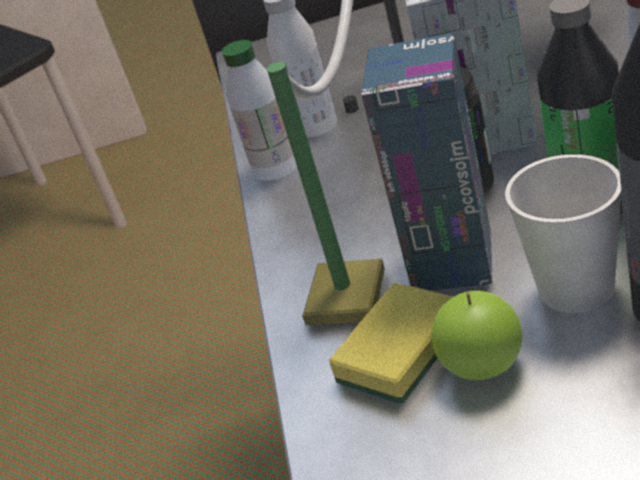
Relative to the camera, point 493,355 sits at a depth of 72.0 cm.
The Euclidean distance from point 534,148 to point 491,248 measures 15.3 cm.
Seen from the camera, of the sponge at pixel 390,344 and the bottle at pixel 256,113 the further one is the bottle.
For point 445,353 versus point 534,148, the deeper object is point 534,148.
